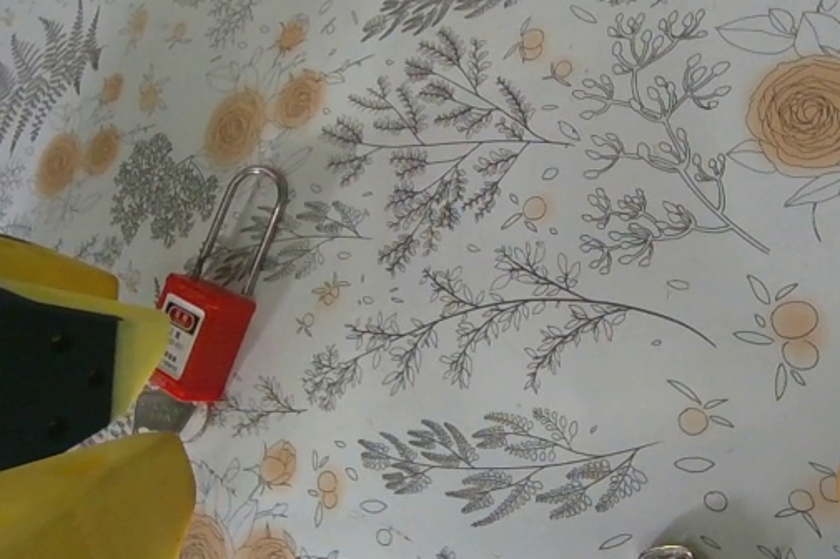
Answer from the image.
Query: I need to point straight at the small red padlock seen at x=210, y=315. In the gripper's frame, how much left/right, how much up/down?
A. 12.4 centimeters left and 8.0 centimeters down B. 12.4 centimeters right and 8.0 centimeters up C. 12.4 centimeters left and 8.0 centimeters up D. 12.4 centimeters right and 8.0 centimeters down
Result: A.
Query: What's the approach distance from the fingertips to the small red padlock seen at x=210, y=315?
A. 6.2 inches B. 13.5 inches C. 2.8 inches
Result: A.
